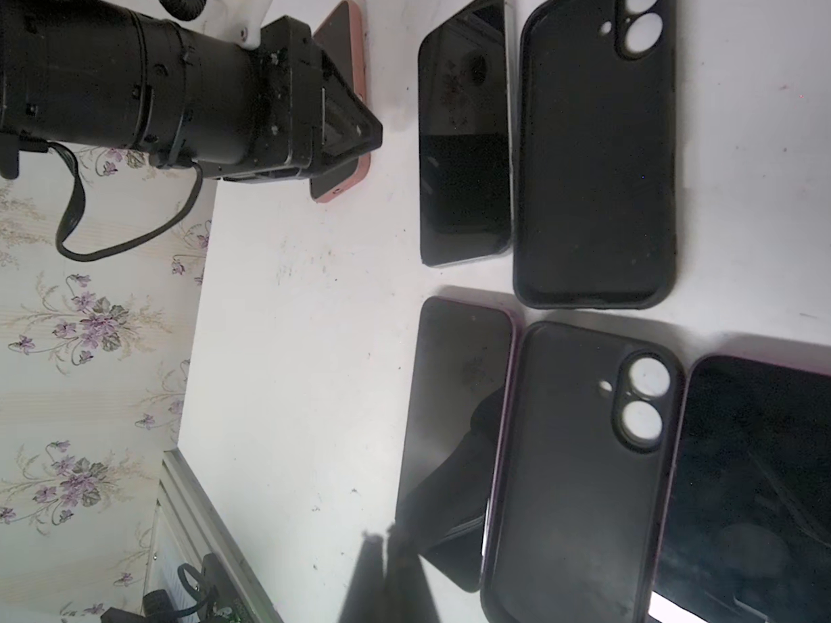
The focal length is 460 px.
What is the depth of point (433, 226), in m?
0.292
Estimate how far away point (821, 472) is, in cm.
14.8
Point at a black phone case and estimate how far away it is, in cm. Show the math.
Pixel: (597, 102)
Edges: (520, 125), (674, 126)
Span in pixels = sqrt((674 - 520)**2 + (126 - 125)**2) = 154 px
Physical span ~ 7.4 cm
Depth = focal length * physical span / span in pixels = 460 * 7.4 / 154 = 22.1 cm
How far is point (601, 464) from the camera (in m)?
0.204
